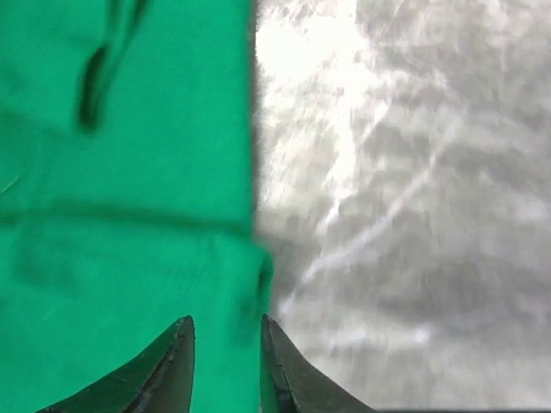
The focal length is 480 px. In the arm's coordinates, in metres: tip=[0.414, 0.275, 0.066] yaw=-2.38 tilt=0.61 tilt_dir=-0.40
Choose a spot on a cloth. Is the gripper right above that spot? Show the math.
Cloth: pixel (45, 141)
Spot straight below the gripper: (251, 295)
Gap right in the picture ≈ -0.087 m
Gap up in the picture ≈ 0.052 m
Picture right, in the arm's axes = (cos(yaw), sin(yaw)) = (cos(-2.38), sin(-2.38)) = (-0.724, -0.690)
Picture up, in the arm's axes = (-sin(yaw), cos(yaw)) = (0.690, -0.724)
Move = gap right × picture right + gap up × picture up = -0.087 × (-0.724, -0.690) + 0.052 × (0.690, -0.724) = (0.099, 0.022) m
Goal = tip + move = (0.414, 0.275) + (0.099, 0.022) = (0.513, 0.297) m
Length of the move = √(0.099² + 0.022²) = 0.101 m
Lined up (within 0.02 m)? 0.101 ≥ 0.02, so no
